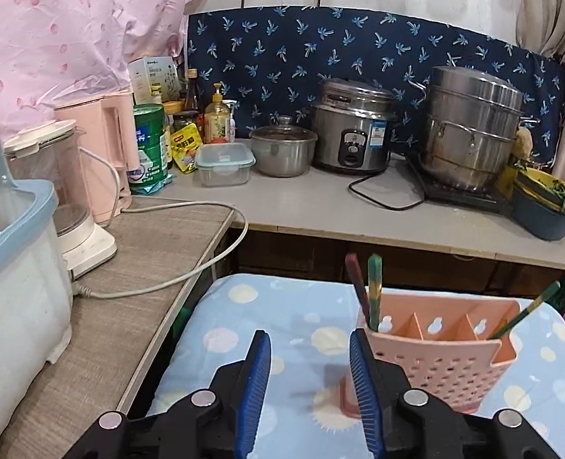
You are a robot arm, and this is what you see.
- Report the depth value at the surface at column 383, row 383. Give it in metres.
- 0.078 metres.
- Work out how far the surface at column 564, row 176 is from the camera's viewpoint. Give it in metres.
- 0.839 metres.
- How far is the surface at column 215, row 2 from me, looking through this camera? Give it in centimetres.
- 100.1 centimetres.
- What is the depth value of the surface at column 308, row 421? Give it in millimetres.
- 312 millimetres.
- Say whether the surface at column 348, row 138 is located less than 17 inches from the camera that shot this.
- Nope.
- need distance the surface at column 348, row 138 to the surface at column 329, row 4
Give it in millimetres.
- 611 millimetres.
